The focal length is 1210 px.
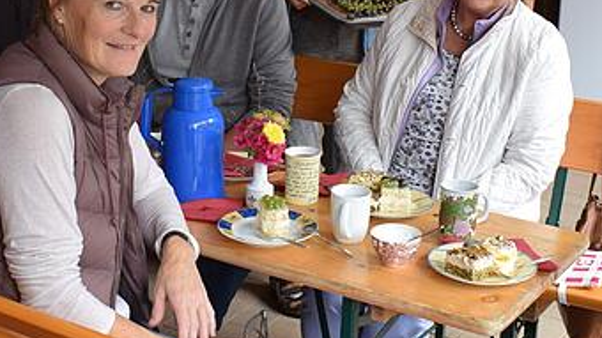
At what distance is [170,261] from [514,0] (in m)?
1.15

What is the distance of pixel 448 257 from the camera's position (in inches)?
91.1

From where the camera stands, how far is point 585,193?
215 inches

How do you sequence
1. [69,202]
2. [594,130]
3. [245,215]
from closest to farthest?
[69,202], [245,215], [594,130]

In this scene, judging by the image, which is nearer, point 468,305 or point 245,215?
point 468,305

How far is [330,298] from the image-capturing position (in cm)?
302

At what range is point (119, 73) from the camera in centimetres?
217

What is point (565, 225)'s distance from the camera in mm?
4905

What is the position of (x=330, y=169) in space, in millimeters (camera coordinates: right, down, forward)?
(94, -1, 3933)

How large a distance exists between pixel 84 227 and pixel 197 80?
0.57 metres

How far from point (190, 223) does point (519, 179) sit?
804 millimetres

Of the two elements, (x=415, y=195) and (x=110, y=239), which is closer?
(x=110, y=239)

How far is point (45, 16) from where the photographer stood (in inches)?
84.2

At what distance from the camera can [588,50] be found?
7.14 metres

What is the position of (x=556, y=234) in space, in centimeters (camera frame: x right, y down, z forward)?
(53, 14, 256)

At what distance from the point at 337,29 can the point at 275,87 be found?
0.66 meters

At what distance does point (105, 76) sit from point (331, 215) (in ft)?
1.84

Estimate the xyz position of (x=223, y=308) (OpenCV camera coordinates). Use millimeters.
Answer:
(-203, 367, 3209)

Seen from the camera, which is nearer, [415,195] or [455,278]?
[455,278]

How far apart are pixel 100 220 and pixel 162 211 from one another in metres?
0.26

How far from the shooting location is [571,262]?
7.91 feet

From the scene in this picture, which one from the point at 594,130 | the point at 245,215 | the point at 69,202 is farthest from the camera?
the point at 594,130

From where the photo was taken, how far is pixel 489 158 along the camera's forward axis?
2.89 metres
